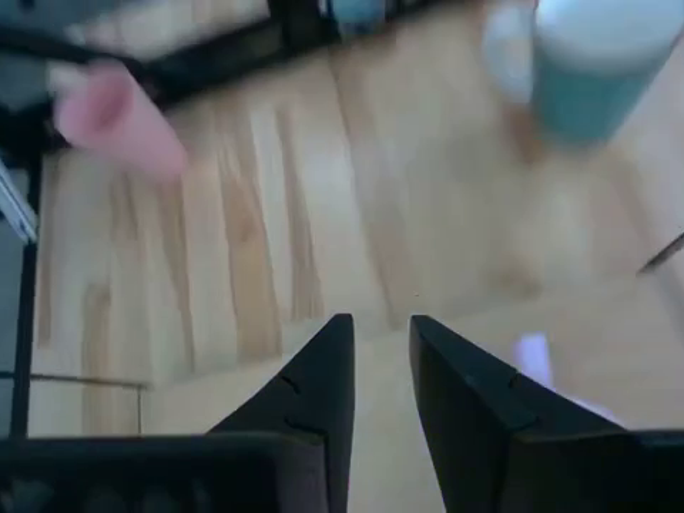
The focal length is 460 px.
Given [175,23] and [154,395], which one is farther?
[175,23]

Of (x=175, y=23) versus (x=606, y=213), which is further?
(x=175, y=23)

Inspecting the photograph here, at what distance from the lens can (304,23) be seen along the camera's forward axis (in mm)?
477

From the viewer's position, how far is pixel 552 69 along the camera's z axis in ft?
1.09

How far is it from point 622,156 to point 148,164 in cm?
43.9

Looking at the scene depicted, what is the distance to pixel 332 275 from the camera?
16.46 inches

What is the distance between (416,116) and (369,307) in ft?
0.63

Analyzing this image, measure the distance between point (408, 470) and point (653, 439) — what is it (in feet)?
0.99

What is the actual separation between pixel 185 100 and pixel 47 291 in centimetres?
26.2

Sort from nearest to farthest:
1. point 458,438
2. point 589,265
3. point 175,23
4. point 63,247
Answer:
point 458,438 < point 589,265 < point 63,247 < point 175,23

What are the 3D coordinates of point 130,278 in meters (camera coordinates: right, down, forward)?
(-0.218, 0.023, 0.480)

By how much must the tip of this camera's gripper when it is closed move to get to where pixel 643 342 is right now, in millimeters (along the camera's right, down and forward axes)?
(185, 38, 189)

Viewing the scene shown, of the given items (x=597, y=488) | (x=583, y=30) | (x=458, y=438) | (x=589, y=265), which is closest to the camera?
(x=597, y=488)

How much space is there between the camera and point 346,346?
0.09 meters

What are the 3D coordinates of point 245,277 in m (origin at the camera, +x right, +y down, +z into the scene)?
(-0.091, 0.020, 0.443)

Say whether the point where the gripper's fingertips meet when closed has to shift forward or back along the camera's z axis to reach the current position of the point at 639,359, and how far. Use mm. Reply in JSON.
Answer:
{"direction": "forward", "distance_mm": 186}

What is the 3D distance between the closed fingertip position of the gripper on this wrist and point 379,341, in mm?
240

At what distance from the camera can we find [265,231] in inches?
17.83

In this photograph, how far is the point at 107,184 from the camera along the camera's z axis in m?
0.53

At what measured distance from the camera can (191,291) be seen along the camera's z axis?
0.45 m

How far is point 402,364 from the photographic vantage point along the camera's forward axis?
0.33 metres

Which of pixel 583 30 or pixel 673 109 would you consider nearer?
pixel 583 30

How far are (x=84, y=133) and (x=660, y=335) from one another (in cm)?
49.2

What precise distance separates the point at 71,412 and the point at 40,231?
0.22 m

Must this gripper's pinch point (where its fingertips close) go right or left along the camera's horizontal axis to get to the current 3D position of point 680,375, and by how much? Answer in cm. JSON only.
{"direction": "right", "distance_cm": 20.2}

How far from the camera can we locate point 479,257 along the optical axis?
38.8 centimetres

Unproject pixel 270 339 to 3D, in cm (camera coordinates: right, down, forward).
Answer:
(-6.4, 7.4, 41.5)
